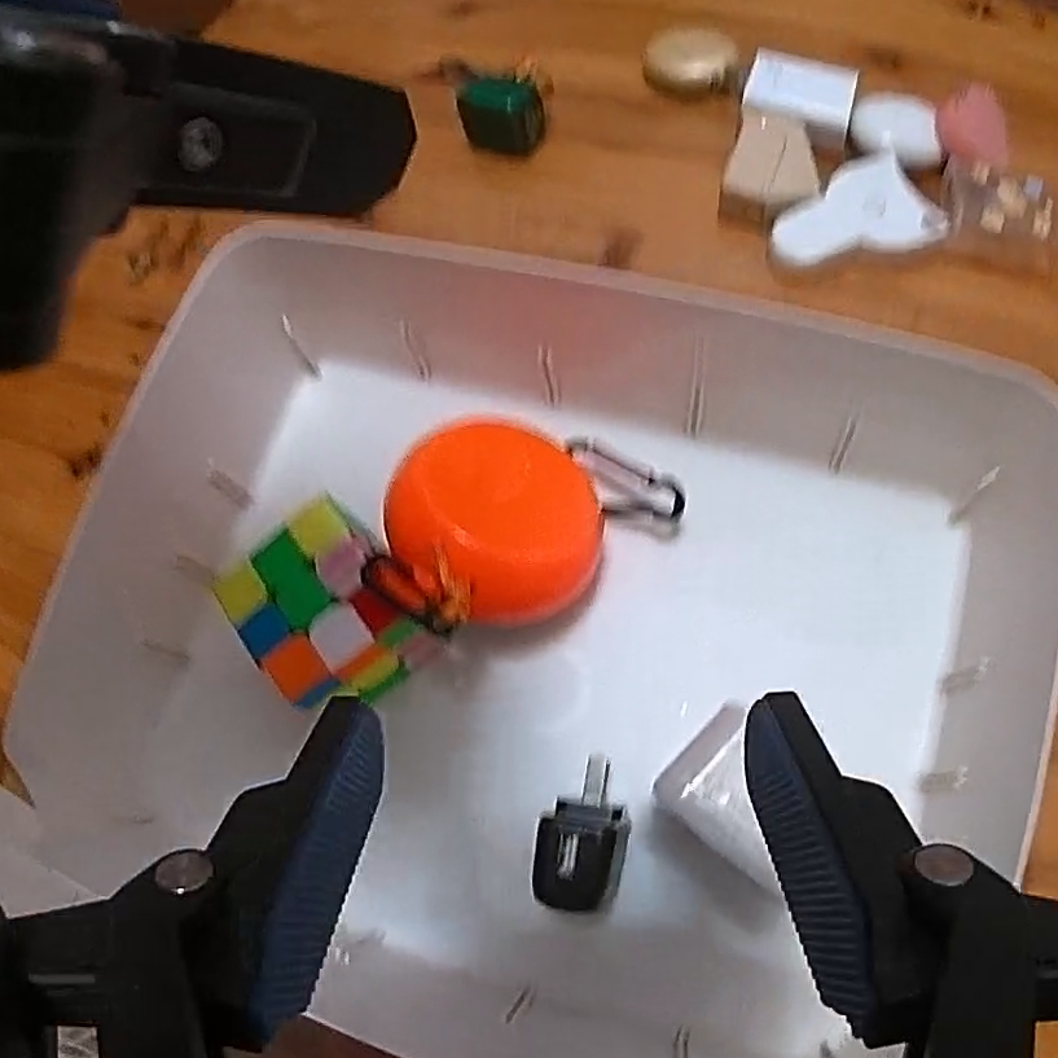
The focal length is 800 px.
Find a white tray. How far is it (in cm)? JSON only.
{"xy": [830, 563], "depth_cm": 28.9}
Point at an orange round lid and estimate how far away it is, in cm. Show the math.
Pixel: (486, 505)
Edges: (412, 448), (585, 588)
Size in pixels = sqrt((585 - 412)^2 + (588 - 448)^2) = 223 px
Actual size: about 7.5 cm
Distance = focal length * actual size / size in pixels = 800 * 7.5 / 223 = 26.9 cm
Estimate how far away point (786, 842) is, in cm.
9.8
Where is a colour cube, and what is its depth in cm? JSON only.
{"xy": [320, 633], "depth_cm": 24.5}
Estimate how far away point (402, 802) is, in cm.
27.4
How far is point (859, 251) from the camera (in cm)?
32.6
